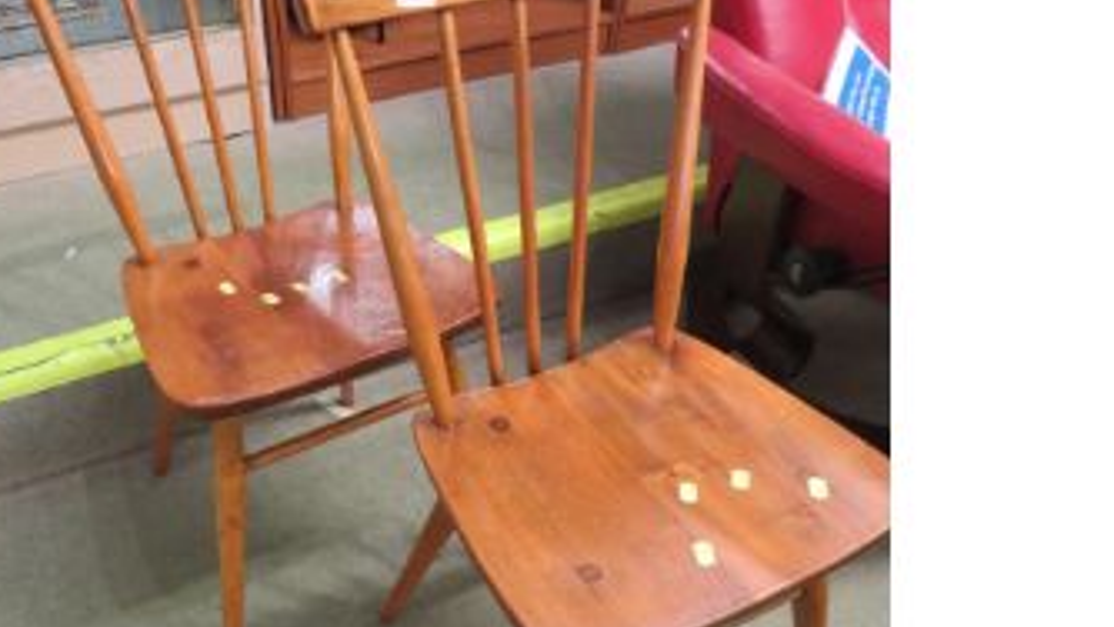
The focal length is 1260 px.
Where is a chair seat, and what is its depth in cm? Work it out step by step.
Position in the image: (625, 508)
Edge pixels: (441, 498), (888, 491)
Span in pixels = √((888 - 441)² + (498 - 491)²) = 447 px
Physical span ≈ 36.6 cm
Depth = focal length × physical span / span in pixels = 1260 × 36.6 / 447 = 103.2 cm
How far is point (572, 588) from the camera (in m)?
0.953
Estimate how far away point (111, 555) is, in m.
1.512
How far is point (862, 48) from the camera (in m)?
1.515
